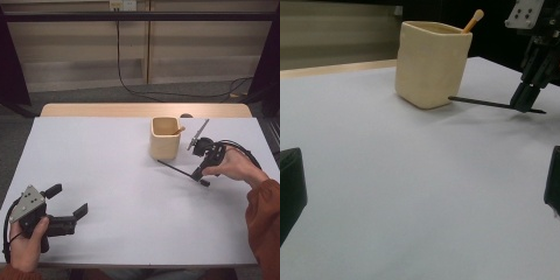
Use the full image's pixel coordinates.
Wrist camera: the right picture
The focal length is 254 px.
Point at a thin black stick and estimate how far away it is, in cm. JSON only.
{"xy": [482, 103], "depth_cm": 39.3}
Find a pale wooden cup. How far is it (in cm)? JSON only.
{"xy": [433, 64], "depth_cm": 33.9}
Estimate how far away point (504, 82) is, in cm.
54.6
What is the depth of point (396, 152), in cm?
28.5
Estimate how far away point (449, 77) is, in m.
0.365
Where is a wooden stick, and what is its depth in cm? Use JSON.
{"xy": [473, 20], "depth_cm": 35.1}
